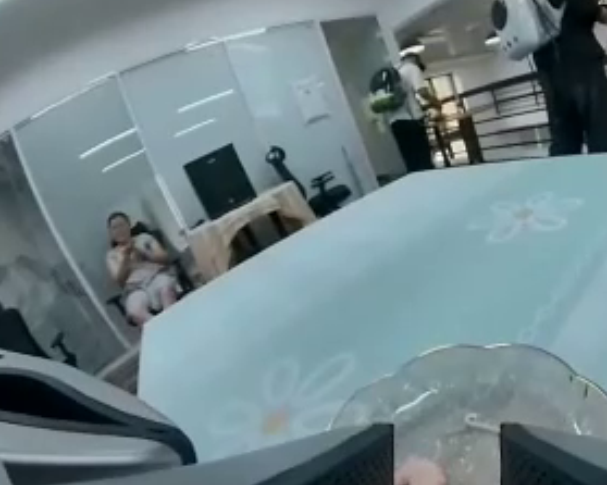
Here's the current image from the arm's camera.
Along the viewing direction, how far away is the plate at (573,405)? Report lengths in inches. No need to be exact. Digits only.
4
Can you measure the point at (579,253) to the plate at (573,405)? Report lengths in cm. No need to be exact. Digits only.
21
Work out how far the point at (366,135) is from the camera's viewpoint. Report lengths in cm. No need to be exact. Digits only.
389
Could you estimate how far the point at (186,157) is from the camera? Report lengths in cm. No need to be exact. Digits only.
329
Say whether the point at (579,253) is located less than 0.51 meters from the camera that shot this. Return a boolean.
true
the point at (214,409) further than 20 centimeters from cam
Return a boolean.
true
